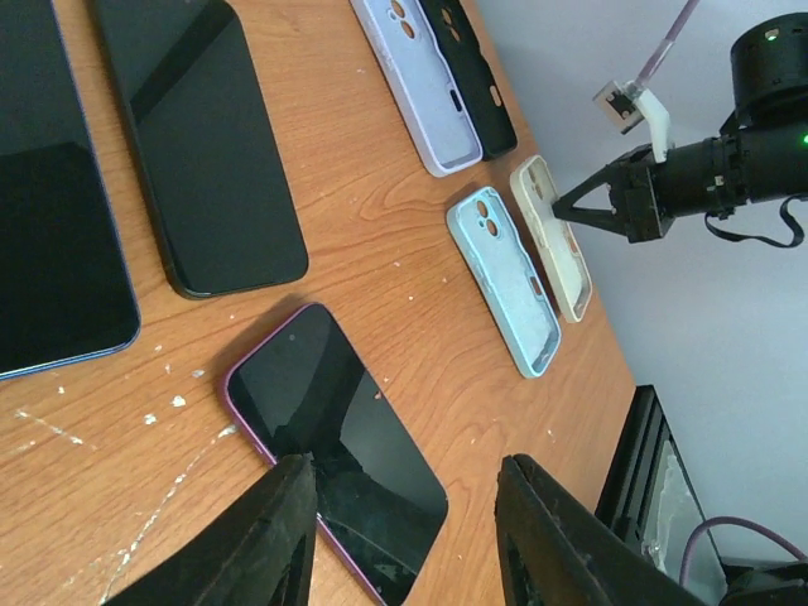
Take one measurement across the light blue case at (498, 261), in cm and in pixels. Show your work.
Real size ≈ 15.1 cm
Endpoints: (467, 198), (549, 363)
Size in the image = √((549 − 467)² + (363 − 198)²) = 184 px
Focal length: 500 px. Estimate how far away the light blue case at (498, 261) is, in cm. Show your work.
Distance = focal length × real size ÷ size in the image = 500 × 15.1 ÷ 184 = 41.0 cm
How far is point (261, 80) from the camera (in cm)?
26.6
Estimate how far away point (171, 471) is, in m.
0.184
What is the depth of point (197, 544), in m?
0.060
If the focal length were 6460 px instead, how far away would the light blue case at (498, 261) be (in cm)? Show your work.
Distance = focal length × real size ÷ size in the image = 6460 × 15.1 ÷ 184 = 530.1 cm
